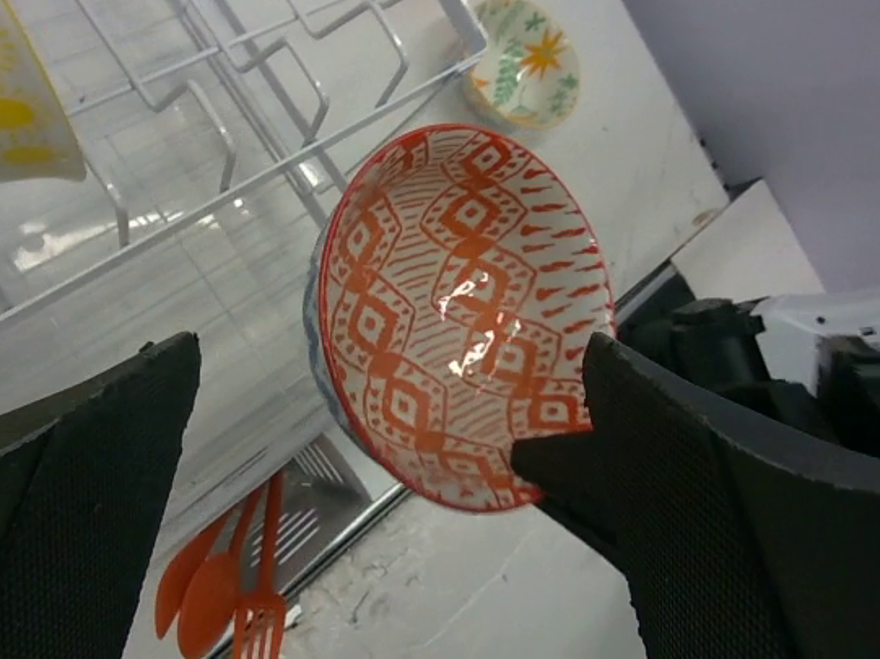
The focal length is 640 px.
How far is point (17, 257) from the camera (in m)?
0.39
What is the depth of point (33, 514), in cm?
8.6
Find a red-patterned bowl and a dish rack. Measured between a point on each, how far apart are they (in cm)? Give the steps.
Red-patterned bowl: at (464, 293), depth ≈ 24.1 cm
Dish rack: at (236, 33), depth ≈ 48.7 cm
Offset across the image ≈ 24.9 cm
Depth offset = 48.7 - 24.1 = 24.6 cm
Straight-line distance = √(offset across the image² + depth offset²) = √(24.9² + 24.6²) = 35.0 cm
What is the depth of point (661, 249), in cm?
64.7
